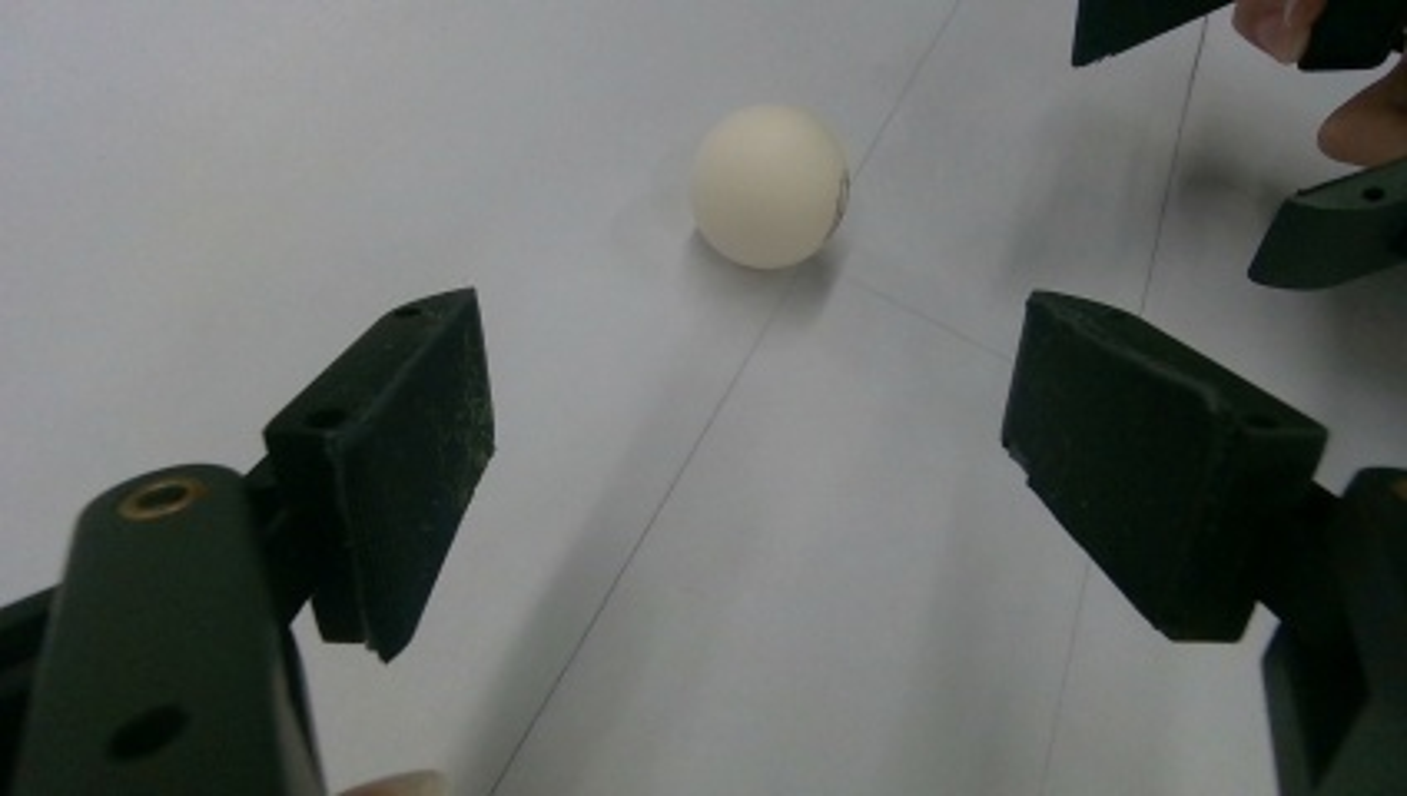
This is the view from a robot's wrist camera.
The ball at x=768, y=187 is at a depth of 16.6 centimetres.
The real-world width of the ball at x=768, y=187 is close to 3.8 centimetres.
